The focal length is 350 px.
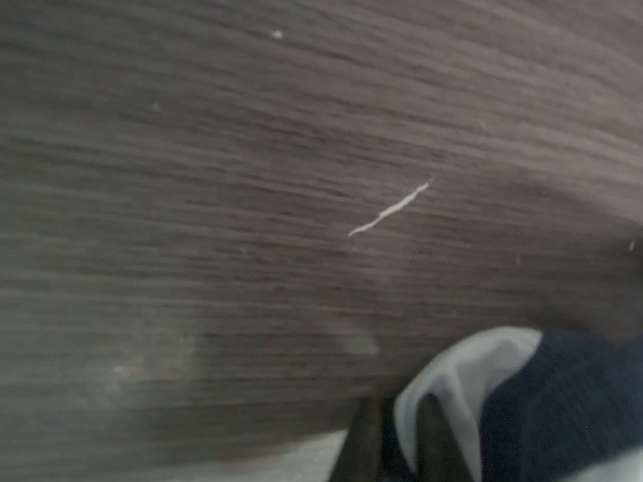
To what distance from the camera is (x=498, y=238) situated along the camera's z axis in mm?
91

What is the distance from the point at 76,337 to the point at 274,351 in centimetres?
4.1

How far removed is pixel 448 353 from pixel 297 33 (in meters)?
0.085

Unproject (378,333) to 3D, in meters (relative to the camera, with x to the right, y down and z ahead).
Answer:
(0.016, 0.023, 0.095)

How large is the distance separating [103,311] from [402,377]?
74mm

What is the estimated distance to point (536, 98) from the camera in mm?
81

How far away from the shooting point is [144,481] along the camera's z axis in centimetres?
9.9

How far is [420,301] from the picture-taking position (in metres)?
0.094

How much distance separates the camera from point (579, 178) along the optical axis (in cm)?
8.8

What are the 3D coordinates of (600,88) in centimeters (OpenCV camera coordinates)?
(7.6, -3.9, 8.1)

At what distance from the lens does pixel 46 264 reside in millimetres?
83

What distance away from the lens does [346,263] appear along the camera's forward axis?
0.292 feet

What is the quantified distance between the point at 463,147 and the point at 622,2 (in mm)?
57

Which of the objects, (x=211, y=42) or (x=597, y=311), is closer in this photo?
(x=211, y=42)

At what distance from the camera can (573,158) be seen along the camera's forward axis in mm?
86

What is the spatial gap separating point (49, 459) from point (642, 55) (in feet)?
0.576

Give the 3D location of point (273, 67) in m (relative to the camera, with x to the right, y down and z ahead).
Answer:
(-0.009, -0.034, 0.076)

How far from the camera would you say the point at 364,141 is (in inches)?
3.19

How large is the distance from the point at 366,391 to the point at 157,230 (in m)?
0.065

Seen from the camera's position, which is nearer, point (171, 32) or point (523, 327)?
point (171, 32)
